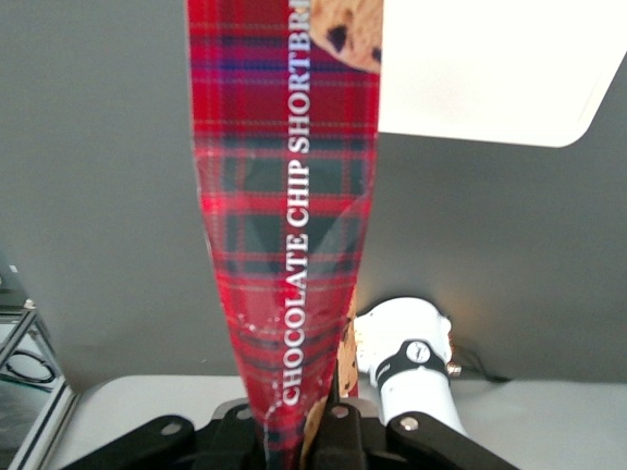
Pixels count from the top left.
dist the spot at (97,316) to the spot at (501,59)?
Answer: 78.2 cm
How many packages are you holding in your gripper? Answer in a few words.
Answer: Just one package
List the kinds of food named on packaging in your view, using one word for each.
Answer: Shortbread
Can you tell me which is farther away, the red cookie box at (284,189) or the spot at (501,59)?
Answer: the spot at (501,59)
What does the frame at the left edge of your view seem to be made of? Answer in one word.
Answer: Metal
